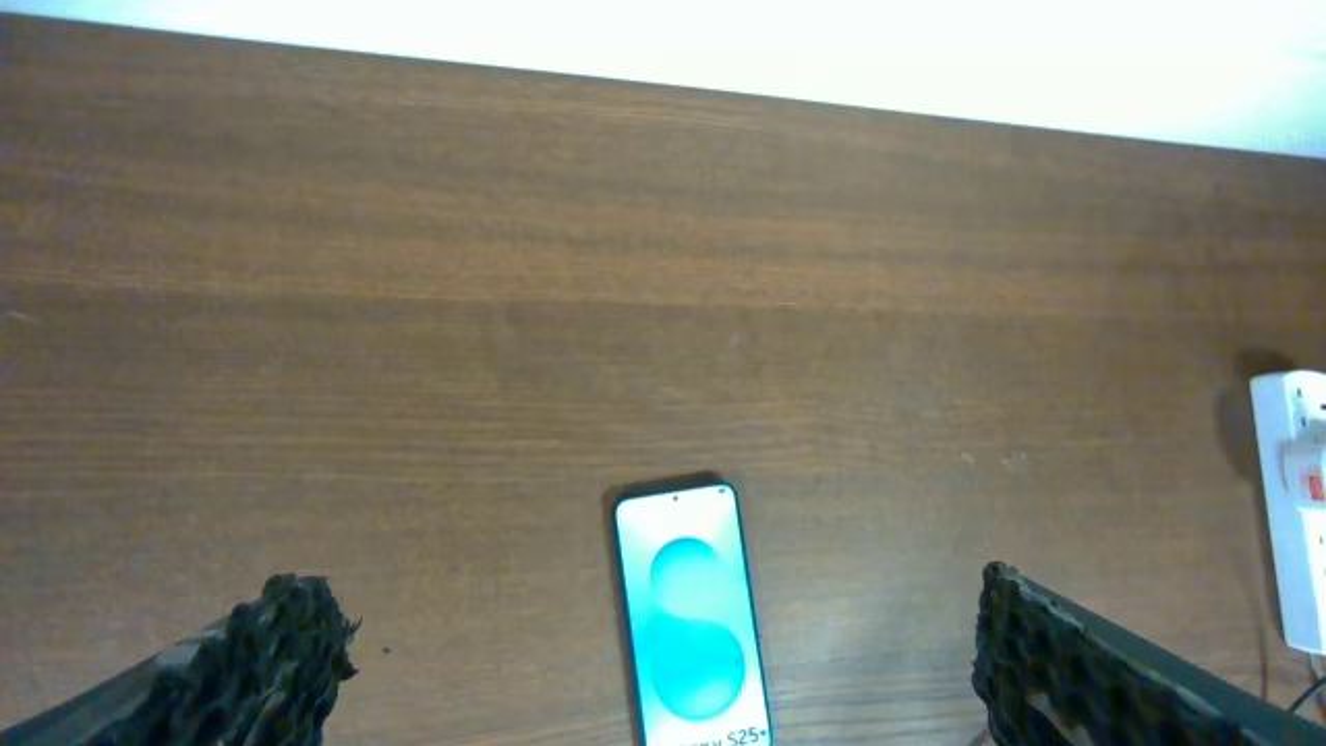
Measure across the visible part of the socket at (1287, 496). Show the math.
Actual size ≈ 20.2 cm
Endpoints: (1287, 374), (1287, 643)
Size in the image = 643 - 374 = 269 px
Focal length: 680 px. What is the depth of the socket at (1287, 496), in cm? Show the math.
Distance = focal length · actual size / size in the image = 680 · 20.2 / 269 = 51.1 cm
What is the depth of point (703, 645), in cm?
38.5
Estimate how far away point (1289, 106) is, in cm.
50.0
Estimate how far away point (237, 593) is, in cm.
34.2
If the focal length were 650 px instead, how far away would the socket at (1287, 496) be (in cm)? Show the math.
Distance = focal length · actual size / size in the image = 650 · 20.2 / 269 = 48.8 cm
